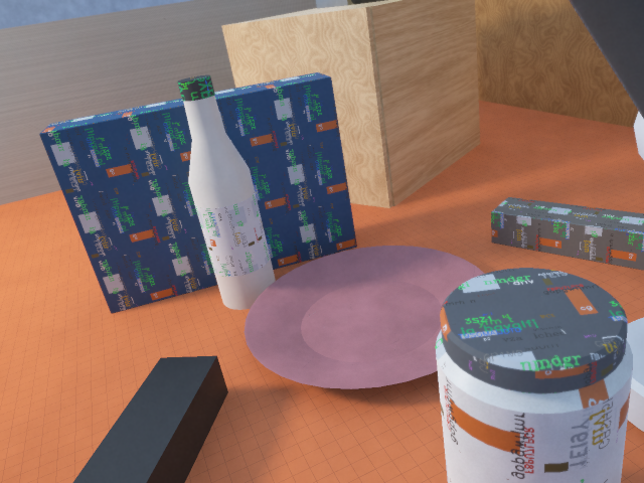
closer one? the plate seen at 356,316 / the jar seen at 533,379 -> The jar
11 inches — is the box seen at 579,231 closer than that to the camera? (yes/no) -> No
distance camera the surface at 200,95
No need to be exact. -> 19 inches
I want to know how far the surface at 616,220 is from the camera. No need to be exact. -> 20 inches
